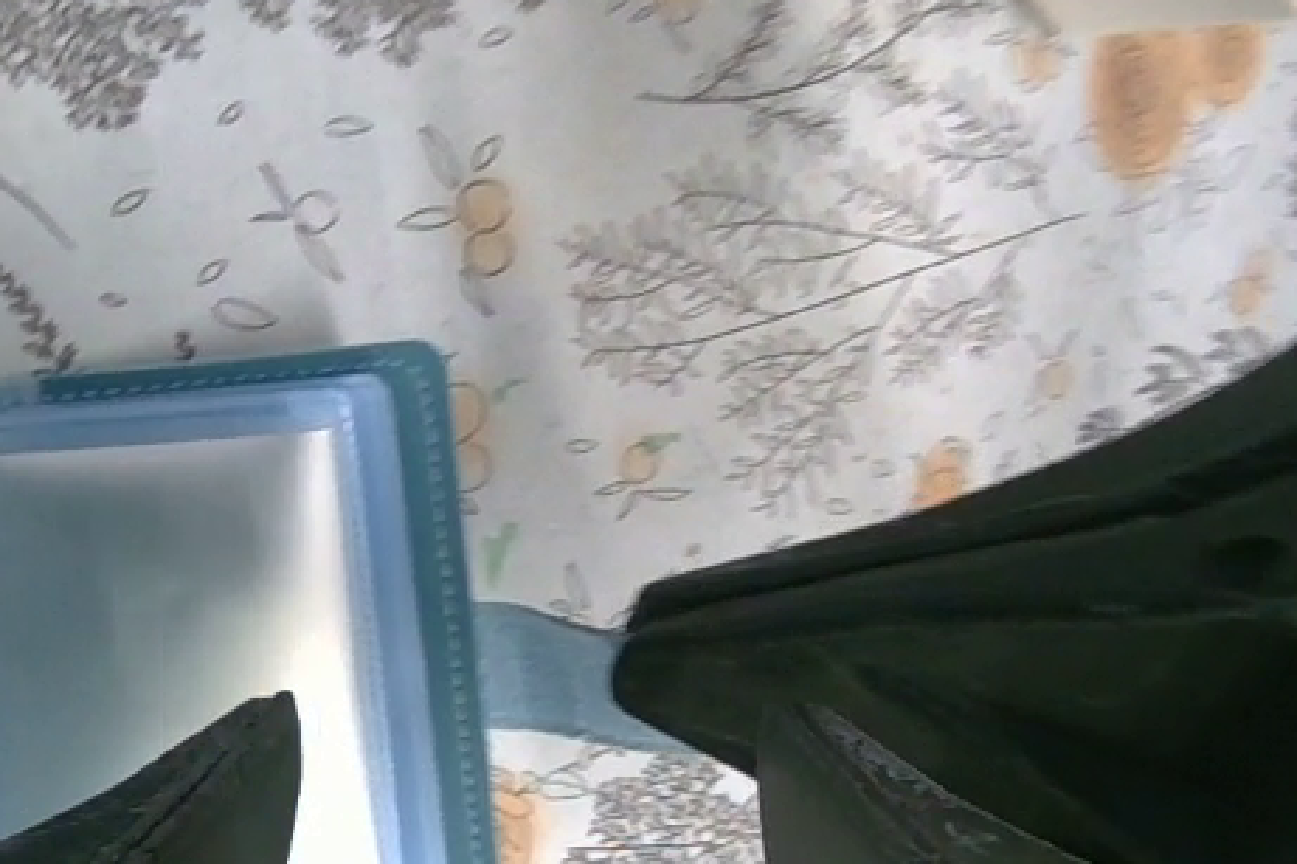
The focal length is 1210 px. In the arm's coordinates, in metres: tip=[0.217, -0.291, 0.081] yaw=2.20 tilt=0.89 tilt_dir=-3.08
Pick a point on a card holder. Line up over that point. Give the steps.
Card holder: at (94, 553)
Going straight down, the gripper lands at: (383, 665)
Gap right in the picture ≈ -0.039 m
Gap up in the picture ≈ 0.018 m
Picture right, in the arm's axes = (cos(yaw), sin(yaw)) = (cos(2.20), sin(2.20)) = (-0.589, 0.808)
Picture up, in the arm's axes = (-sin(yaw), cos(yaw)) = (-0.808, -0.589)
Move = gap right · picture right + gap up · picture up = -0.039 · (-0.589, 0.808) + 0.018 · (-0.808, -0.589) = (0.008, -0.042) m
New position = tip + move = (0.217, -0.291) + (0.008, -0.042) = (0.225, -0.333) m
Length of the move = √(0.008² + (-0.042)²) = 0.043 m
Already lined up (within 0.02 m)? 0.043 ≥ 0.02, so no
